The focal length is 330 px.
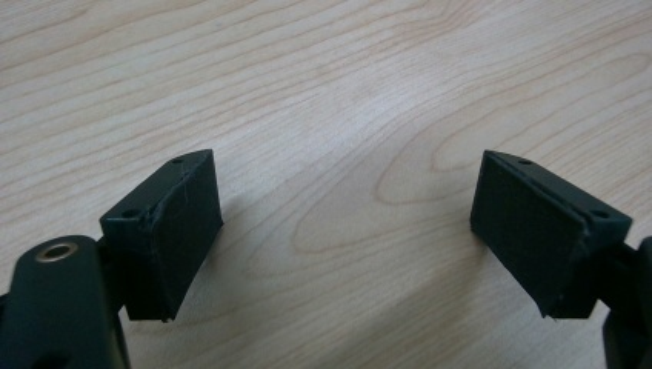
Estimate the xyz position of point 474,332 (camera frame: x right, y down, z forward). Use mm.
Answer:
(40, 40, 90)

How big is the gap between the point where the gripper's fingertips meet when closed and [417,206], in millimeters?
27

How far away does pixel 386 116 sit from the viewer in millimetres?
117

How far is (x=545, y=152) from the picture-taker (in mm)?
112

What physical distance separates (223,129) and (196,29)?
1.99 inches

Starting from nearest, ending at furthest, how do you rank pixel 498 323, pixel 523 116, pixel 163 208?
pixel 163 208 < pixel 498 323 < pixel 523 116

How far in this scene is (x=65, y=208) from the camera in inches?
4.05

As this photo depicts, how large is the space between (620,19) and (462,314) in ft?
0.470

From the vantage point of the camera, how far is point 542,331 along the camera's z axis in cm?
9.0

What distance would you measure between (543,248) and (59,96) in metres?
0.157

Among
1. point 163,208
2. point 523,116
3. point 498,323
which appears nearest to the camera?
point 163,208

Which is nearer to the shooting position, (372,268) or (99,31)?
(372,268)

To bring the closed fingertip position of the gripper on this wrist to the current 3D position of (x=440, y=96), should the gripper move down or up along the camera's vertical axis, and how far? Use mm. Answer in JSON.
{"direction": "up", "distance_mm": 28}

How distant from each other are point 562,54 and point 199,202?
0.144m

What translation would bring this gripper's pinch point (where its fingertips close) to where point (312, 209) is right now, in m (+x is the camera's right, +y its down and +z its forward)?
(-0.009, 0.012, -0.004)

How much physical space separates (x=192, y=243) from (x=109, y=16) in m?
0.119

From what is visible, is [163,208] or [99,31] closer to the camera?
[163,208]

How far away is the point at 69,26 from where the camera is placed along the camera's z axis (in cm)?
13.4

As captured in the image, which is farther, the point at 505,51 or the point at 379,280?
the point at 505,51

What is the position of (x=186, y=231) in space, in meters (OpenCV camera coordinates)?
(-0.030, 0.010, 0.071)

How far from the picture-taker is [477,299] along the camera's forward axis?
9.3 centimetres

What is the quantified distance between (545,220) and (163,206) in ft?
0.245

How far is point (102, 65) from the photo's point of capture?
4.96 inches

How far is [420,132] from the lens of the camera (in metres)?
0.115

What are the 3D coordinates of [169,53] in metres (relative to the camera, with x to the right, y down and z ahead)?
(-0.061, -0.051, 0.128)

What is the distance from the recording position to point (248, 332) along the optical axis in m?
0.089

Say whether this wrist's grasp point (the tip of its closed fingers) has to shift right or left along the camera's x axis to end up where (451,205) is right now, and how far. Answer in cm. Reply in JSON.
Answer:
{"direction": "right", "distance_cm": 3.4}
